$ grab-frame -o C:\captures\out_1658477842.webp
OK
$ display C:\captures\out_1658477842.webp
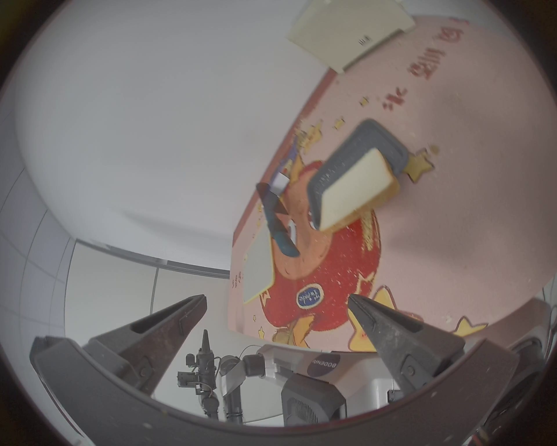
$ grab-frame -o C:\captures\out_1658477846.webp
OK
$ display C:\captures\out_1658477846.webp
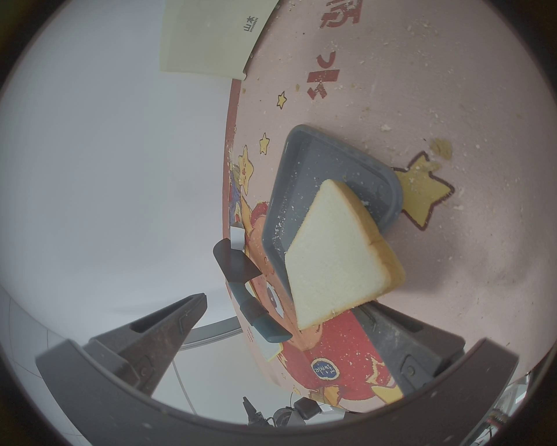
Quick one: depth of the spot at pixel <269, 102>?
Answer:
about 16.2 cm
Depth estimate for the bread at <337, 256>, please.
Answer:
about 8.1 cm
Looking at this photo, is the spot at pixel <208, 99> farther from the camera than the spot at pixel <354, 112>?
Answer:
yep
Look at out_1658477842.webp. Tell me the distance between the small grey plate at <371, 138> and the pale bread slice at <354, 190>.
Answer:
about 8.2 cm
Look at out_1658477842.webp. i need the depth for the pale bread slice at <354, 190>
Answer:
about 15.3 cm
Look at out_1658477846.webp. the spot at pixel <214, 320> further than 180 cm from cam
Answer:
nope
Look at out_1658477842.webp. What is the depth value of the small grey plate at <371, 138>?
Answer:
about 15.9 cm
